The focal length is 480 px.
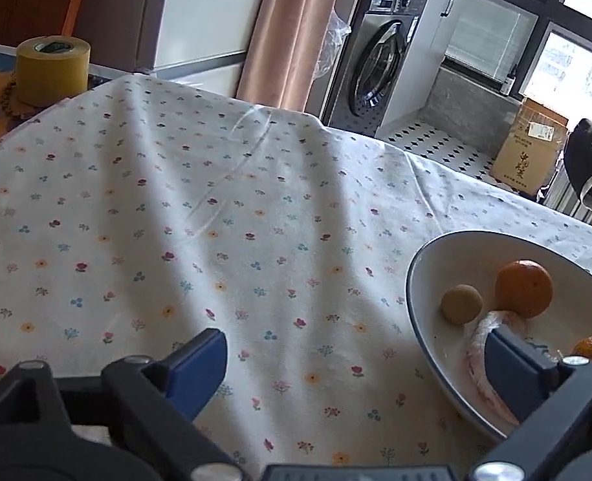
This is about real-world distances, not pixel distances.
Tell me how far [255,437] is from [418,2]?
6.712ft

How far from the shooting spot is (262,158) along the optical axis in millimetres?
428

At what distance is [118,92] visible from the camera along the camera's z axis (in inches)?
17.53

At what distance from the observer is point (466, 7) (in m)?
2.44

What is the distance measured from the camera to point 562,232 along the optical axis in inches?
18.43

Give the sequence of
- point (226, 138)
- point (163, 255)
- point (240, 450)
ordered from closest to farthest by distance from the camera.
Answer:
1. point (240, 450)
2. point (163, 255)
3. point (226, 138)

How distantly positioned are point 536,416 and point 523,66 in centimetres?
284.5

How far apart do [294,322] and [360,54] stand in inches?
62.04

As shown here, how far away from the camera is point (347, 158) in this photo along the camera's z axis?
1.468 ft

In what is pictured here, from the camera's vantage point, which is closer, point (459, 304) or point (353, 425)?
point (353, 425)

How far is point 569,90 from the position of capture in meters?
2.36

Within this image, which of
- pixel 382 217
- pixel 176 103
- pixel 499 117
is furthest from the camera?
pixel 499 117

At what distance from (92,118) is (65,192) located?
0.369 feet

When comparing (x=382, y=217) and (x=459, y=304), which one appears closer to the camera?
(x=459, y=304)

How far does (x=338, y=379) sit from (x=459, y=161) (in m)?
2.36

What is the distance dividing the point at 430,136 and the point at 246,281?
2.48 meters

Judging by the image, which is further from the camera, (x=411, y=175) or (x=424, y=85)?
(x=424, y=85)

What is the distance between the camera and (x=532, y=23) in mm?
2300

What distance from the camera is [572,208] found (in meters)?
1.15

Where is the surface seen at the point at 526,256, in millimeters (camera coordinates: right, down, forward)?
(178, 13, 343)

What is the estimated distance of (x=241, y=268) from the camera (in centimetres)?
30.7

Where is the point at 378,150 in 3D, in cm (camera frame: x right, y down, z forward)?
(8.7, -9.6, 50.4)

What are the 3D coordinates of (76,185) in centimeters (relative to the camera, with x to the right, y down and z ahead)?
(-16.1, -3.8, 32.4)
